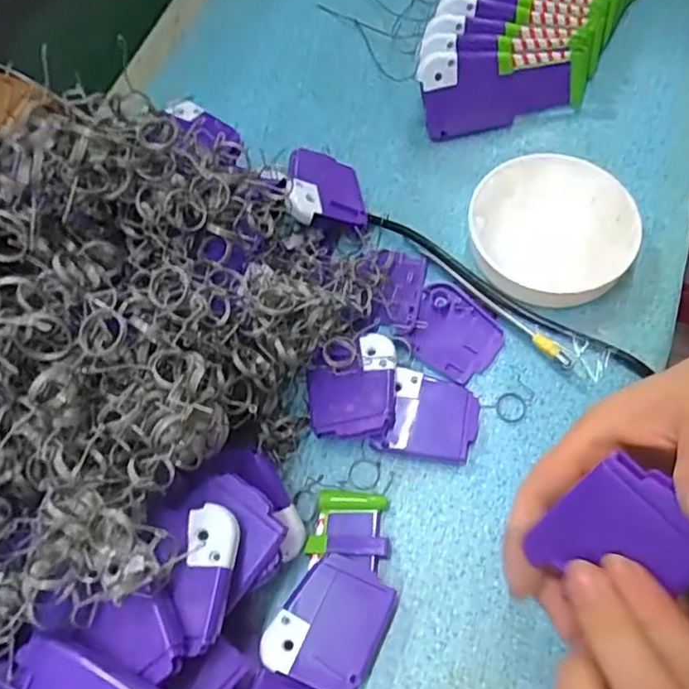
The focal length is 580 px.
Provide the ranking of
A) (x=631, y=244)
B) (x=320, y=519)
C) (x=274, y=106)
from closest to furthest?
(x=320, y=519)
(x=631, y=244)
(x=274, y=106)

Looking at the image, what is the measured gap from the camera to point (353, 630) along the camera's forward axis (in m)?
0.277

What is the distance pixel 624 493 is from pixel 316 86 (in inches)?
15.70

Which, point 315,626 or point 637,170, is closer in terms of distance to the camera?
point 315,626

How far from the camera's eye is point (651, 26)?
47.3cm

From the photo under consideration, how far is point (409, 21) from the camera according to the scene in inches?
18.88

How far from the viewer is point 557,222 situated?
1.223 ft

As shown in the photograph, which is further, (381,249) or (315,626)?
(381,249)

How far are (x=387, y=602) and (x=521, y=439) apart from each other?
12.2cm

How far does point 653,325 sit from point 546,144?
0.158 metres

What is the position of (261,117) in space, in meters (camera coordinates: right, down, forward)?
(-0.056, -0.163, 0.468)

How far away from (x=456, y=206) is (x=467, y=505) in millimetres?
209

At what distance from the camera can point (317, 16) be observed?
20.39 inches

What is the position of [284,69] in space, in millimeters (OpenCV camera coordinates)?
(-40, -208, 492)

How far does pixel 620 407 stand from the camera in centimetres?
22.2

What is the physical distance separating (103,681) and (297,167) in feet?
0.996

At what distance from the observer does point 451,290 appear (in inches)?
14.71

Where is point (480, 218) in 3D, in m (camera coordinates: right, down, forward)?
(0.091, -0.079, 0.380)

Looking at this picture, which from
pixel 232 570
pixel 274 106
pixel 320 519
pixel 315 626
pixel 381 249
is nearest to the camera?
pixel 232 570

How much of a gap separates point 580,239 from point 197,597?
0.302m

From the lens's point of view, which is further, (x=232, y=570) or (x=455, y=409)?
(x=455, y=409)

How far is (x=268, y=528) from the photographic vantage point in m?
0.268

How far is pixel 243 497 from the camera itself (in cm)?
27.2
